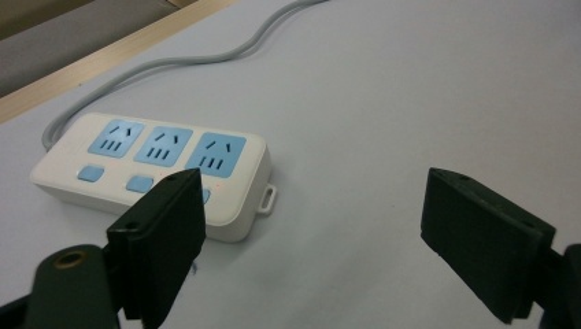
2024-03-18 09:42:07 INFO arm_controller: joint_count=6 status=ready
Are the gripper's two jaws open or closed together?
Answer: Open
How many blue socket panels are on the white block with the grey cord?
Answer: Three panels
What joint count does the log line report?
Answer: 6 joints
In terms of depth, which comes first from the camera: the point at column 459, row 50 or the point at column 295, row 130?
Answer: The point at column 295, row 130.
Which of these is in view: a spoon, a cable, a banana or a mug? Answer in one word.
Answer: Cable
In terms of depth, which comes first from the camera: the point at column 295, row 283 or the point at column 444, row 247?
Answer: The point at column 444, row 247.
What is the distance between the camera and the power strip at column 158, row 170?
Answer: 20.0 cm.
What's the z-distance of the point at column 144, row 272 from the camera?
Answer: 6.7 cm.
